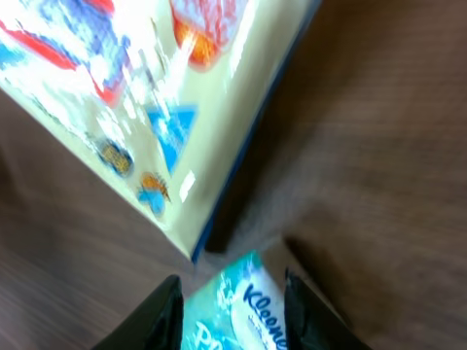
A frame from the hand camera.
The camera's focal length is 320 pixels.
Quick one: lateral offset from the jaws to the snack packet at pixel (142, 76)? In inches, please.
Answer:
That's 1.5 inches to the left.
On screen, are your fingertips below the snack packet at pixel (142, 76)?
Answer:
Yes.
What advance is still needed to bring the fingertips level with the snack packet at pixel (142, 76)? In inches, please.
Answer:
About 2.5 inches.
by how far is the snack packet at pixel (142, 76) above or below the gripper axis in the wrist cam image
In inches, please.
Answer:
It's 2.1 inches up.
